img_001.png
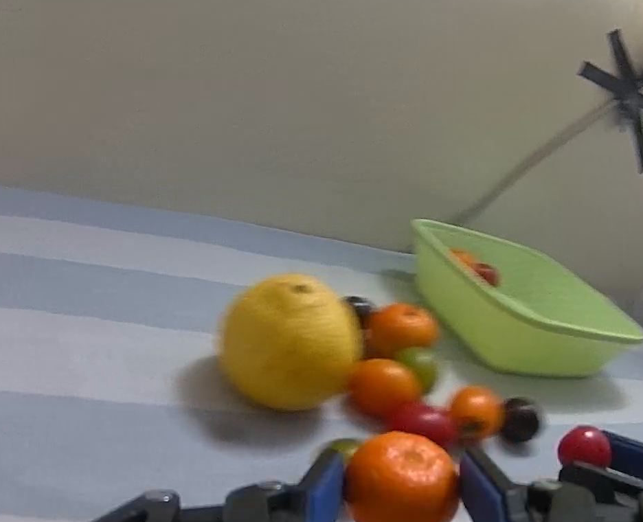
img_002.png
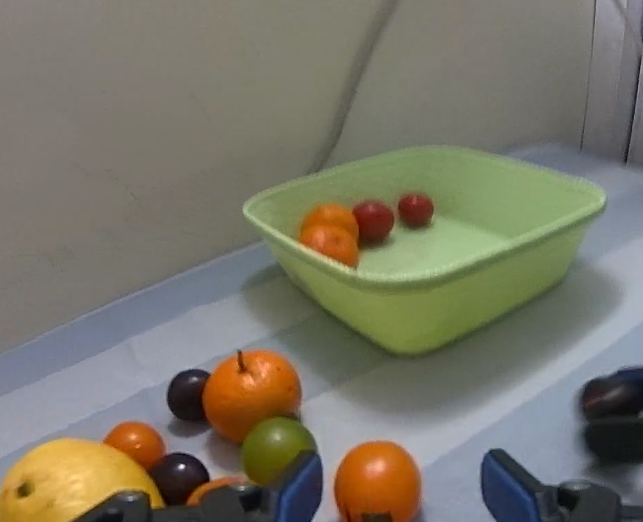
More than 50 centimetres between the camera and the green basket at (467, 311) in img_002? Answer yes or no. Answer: no
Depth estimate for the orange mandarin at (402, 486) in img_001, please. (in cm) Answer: The orange mandarin at (402, 486) in img_001 sits 12.1 centimetres from the camera.
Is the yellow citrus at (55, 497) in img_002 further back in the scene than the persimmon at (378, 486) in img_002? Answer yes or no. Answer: no
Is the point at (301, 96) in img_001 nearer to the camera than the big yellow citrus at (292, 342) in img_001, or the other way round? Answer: Of the point at (301, 96) in img_001 and the big yellow citrus at (292, 342) in img_001, the one nearer the lens is the big yellow citrus at (292, 342) in img_001.
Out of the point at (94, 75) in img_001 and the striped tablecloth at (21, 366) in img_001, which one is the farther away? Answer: Of the pair the point at (94, 75) in img_001 and the striped tablecloth at (21, 366) in img_001, the one farther out is the point at (94, 75) in img_001.
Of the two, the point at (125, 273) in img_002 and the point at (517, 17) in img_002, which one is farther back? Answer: Comparing how far the point at (125, 273) in img_002 and the point at (517, 17) in img_002 are from the camera, the farther is the point at (517, 17) in img_002.
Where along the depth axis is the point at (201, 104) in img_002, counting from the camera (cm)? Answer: The camera is separated from the point at (201, 104) in img_002 by 34.0 centimetres.
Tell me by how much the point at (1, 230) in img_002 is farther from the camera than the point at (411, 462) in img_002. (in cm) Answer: The distance from the camera to the point at (1, 230) in img_002 minus the distance to the point at (411, 462) in img_002 comes out to 13.0 centimetres.
